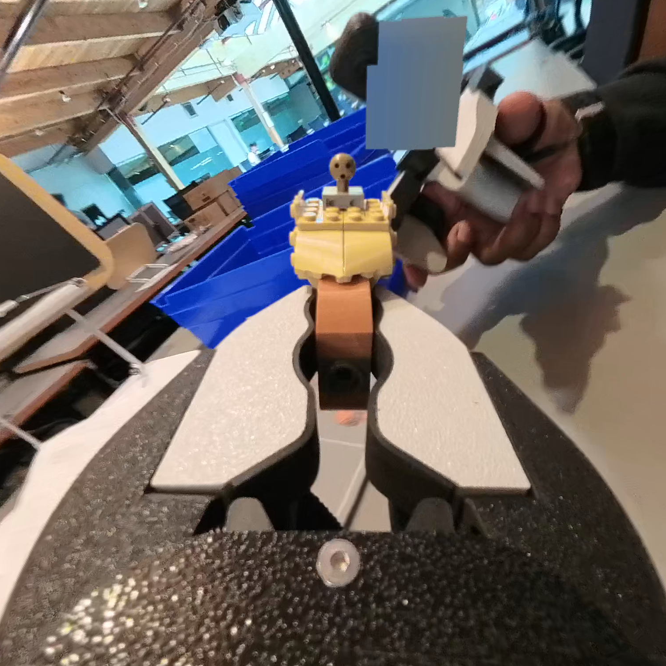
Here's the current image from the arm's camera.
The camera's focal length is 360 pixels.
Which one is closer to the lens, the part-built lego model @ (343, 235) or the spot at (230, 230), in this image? part-built lego model @ (343, 235)
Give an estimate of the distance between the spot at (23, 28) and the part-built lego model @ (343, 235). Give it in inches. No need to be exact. 212
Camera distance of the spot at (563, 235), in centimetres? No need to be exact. 30
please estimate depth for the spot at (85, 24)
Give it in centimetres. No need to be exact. 436
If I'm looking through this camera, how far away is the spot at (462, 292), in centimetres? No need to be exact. 31
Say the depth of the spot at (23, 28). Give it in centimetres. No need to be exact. 345
